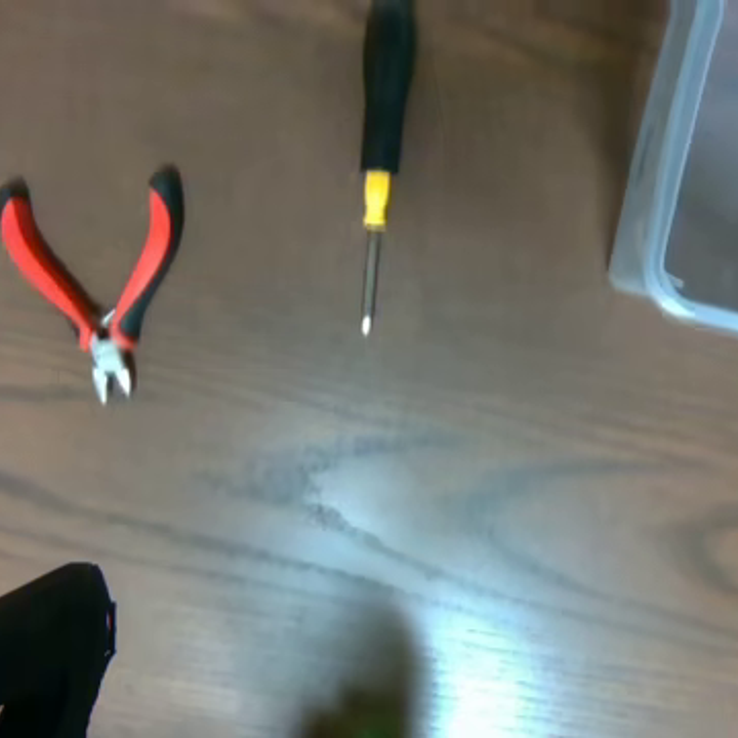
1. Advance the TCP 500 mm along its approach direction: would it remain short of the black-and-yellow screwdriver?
no
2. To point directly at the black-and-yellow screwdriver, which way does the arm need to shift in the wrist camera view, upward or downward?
up
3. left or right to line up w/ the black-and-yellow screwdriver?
left
